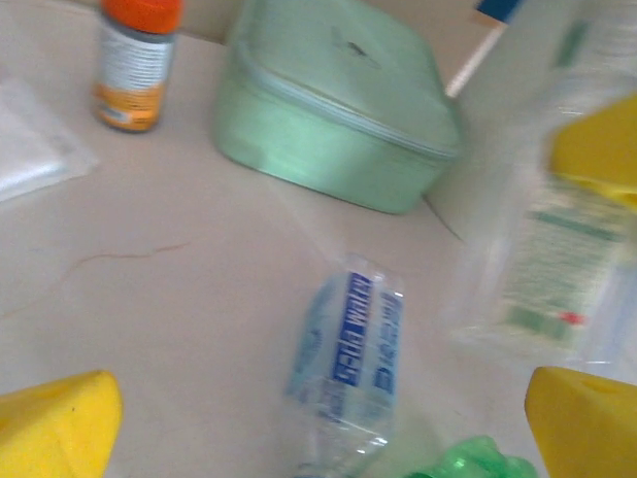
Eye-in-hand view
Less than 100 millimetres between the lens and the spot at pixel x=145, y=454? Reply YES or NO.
NO
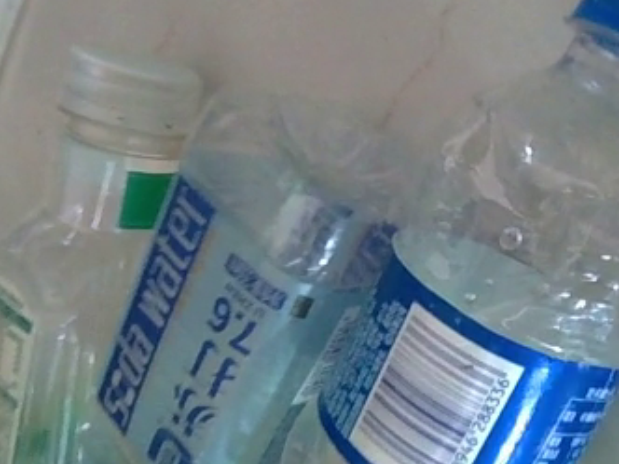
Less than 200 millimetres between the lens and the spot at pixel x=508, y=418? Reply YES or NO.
YES
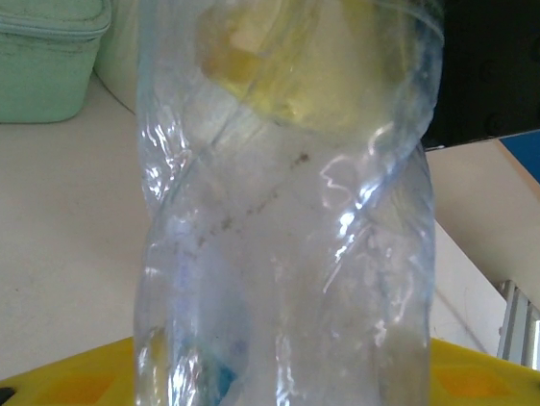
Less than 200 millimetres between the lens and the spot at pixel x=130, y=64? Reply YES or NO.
NO
